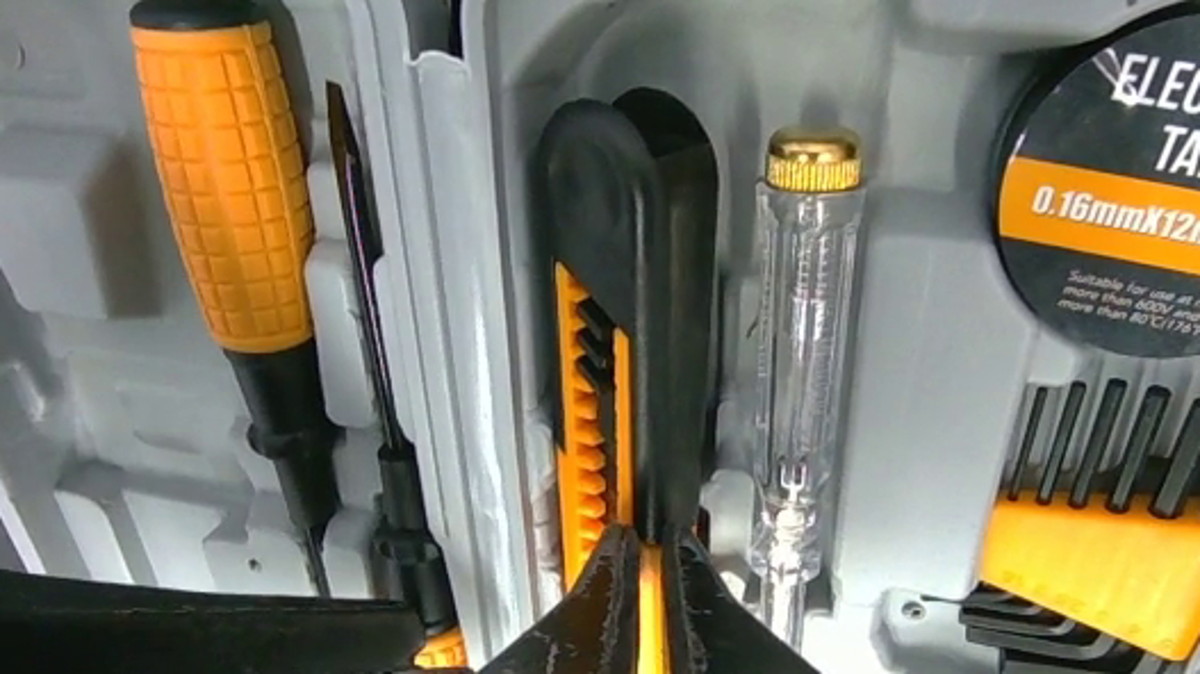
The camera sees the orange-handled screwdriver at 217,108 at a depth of 134 millimeters.
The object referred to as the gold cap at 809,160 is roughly 12 millimeters long.
